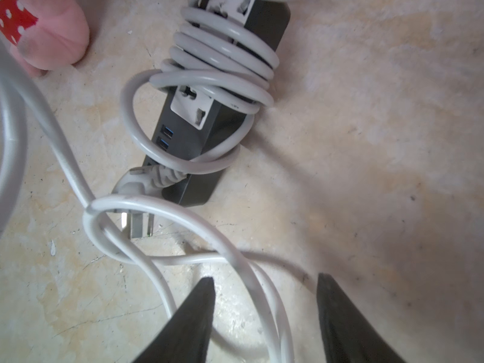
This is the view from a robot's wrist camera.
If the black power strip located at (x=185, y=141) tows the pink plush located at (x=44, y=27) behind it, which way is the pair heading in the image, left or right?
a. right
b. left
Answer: a
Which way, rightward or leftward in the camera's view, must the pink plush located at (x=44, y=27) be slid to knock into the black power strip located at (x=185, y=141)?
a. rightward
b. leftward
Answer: a
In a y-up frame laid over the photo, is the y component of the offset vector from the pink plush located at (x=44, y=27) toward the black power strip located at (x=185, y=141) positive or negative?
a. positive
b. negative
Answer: b
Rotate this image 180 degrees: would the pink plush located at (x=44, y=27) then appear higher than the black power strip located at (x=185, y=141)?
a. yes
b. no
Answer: b
